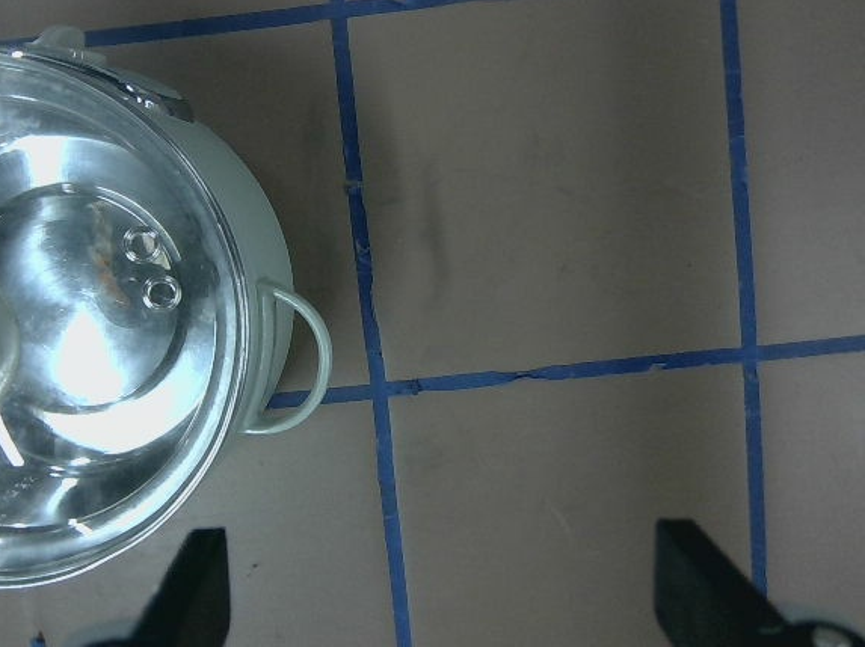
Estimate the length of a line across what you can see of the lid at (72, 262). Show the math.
Real span ≈ 23.0 cm
Edge pixels: (72, 70), (72, 573)
Span in the image = 573 - 70 = 503 px
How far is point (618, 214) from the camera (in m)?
0.434
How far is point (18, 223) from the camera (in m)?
0.396
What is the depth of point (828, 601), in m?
0.457
